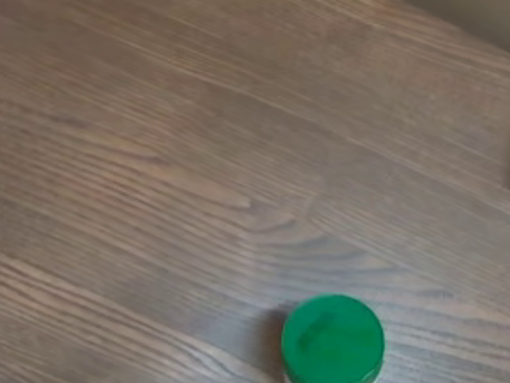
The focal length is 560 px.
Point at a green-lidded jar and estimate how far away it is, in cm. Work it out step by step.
Pixel: (333, 334)
Opposite edges: (284, 359), (382, 359)
Apparent size = 382 - 284 = 98 px
True size: about 6.1 cm
Depth = focal length * true size / apparent size = 560 * 6.1 / 98 = 34.9 cm
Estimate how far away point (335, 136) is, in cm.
48.7
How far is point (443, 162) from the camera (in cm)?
50.0
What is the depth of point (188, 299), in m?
0.43
